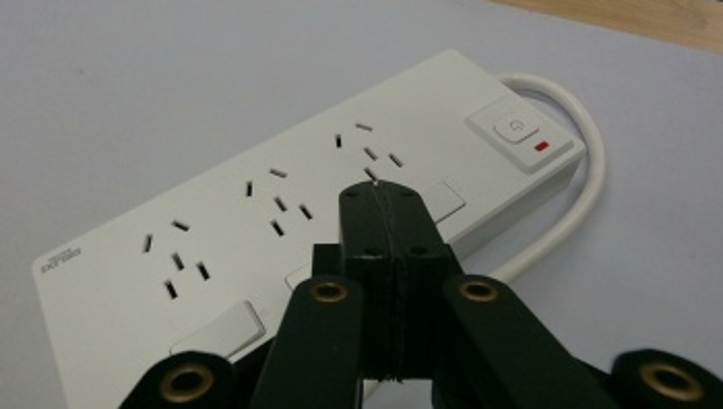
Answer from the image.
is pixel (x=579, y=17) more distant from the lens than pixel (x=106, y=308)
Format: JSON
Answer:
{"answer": true}
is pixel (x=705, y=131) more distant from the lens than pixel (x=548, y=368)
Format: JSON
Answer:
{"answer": true}
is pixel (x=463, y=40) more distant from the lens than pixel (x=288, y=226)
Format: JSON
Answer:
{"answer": true}
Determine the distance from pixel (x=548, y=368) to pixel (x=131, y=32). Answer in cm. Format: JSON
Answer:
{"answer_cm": 32.4}
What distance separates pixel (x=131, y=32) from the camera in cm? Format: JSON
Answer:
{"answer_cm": 29.1}
